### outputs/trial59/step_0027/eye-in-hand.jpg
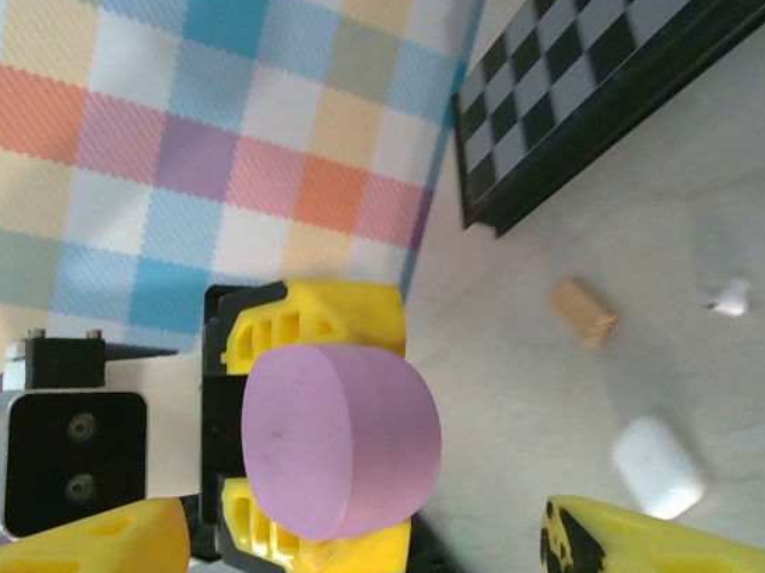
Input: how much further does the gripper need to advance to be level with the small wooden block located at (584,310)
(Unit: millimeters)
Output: Approx. 311 millimeters.
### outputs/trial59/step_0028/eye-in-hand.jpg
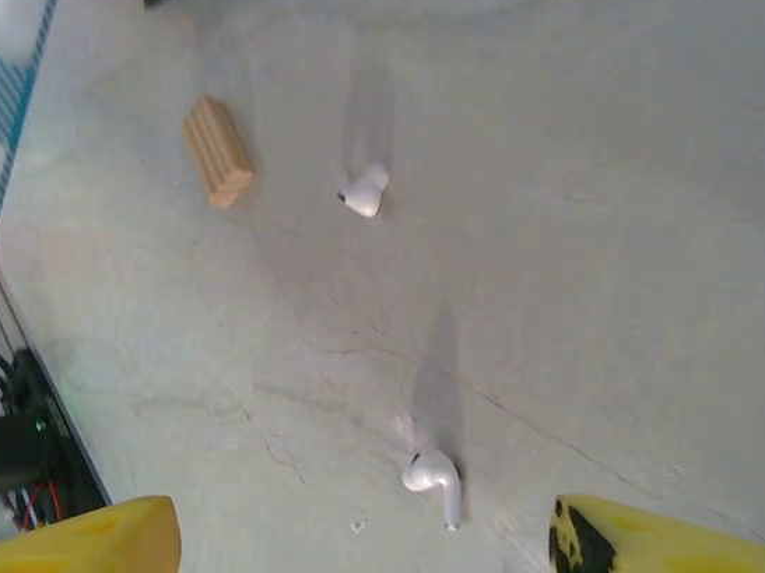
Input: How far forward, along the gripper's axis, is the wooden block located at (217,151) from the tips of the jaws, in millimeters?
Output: Approx. 247 millimeters.
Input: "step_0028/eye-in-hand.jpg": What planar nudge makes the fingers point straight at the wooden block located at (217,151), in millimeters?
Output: 79 millimeters to the left, 21 millimeters up.
